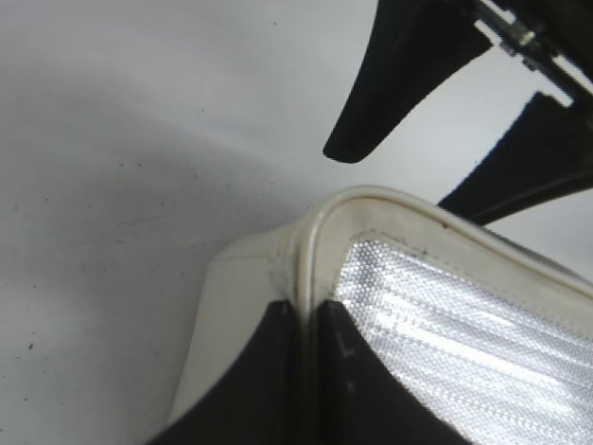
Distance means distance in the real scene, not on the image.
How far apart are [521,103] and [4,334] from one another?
14.01 inches

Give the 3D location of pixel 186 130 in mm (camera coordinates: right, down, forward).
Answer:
(-64, -54, 269)

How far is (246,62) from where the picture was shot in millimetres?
287

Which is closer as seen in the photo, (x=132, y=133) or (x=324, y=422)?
(x=324, y=422)

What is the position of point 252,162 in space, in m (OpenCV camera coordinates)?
(-0.026, -0.036, 0.277)

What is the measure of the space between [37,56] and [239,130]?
0.116 meters

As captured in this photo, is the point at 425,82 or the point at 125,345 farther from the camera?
the point at 125,345

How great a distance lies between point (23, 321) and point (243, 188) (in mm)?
130

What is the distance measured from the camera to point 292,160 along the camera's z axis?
0.934 feet

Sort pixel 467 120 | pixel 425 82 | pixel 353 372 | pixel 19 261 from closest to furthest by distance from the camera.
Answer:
pixel 353 372
pixel 425 82
pixel 19 261
pixel 467 120

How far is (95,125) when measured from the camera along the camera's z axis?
0.840 ft

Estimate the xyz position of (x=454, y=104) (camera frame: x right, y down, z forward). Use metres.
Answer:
(0.110, -0.082, 0.325)

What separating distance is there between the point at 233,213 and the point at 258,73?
9.1 centimetres

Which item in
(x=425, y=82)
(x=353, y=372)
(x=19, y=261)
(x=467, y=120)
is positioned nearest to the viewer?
(x=353, y=372)

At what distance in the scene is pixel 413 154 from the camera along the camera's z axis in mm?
309

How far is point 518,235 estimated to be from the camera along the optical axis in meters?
0.322

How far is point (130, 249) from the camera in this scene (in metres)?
0.251

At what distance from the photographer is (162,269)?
0.254m

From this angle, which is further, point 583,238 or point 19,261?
point 583,238

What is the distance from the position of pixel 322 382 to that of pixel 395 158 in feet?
0.740

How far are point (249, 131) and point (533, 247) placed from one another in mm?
210

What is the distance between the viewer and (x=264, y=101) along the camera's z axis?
11.25 inches

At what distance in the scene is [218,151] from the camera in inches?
10.73
